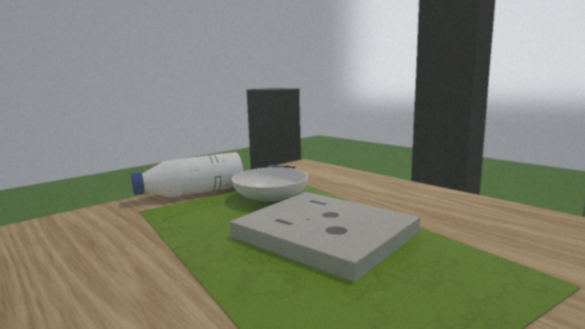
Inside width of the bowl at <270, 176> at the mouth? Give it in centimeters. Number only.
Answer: 9.9
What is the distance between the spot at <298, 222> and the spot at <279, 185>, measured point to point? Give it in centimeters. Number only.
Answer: 17.2
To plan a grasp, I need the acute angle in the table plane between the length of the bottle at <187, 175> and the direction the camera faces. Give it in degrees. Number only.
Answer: 63
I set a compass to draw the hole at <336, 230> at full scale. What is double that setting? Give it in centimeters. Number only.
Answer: 2.1
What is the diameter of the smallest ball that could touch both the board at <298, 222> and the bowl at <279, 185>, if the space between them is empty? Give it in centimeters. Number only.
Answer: 0.9
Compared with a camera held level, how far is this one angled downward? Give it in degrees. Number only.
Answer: 13
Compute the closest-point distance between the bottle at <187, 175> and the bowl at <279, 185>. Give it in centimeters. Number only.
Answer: 0.8
